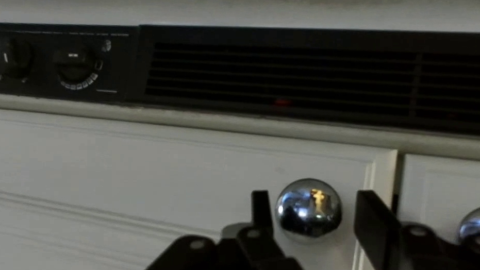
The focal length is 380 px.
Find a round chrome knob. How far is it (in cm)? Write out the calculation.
Position in the image: (308, 207)
Endpoints: (277, 200), (342, 214)
Span in pixels = √((342 − 277)² + (214 − 200)²) = 66 px
Actual span ≈ 3.1 cm
Distance from the camera = focal length × actual span ÷ span in pixels = 380 × 3.1 ÷ 66 = 17.8 cm
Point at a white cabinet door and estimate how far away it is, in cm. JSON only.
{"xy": [110, 161], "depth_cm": 23.6}
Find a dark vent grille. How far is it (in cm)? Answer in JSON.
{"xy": [351, 78], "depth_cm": 19.8}
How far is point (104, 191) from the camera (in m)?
0.230
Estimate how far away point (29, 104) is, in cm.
26.5
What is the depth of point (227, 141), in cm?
22.0
